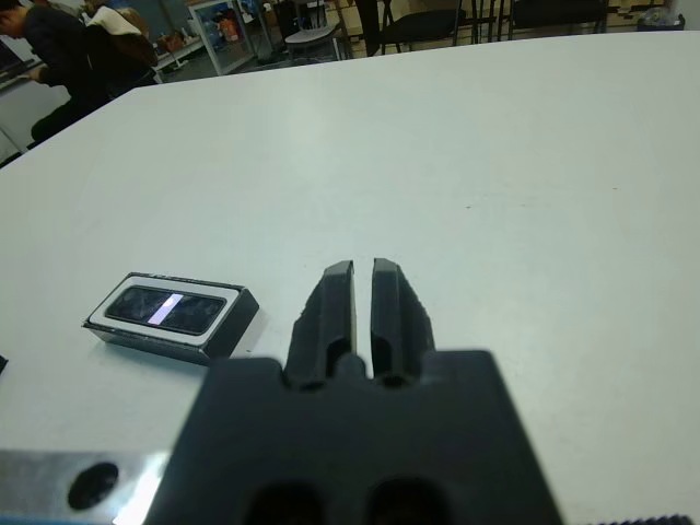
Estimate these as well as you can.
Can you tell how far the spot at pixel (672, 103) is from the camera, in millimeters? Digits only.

301

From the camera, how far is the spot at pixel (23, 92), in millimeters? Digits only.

2322

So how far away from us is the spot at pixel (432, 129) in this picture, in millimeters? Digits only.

349

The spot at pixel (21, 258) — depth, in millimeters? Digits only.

338

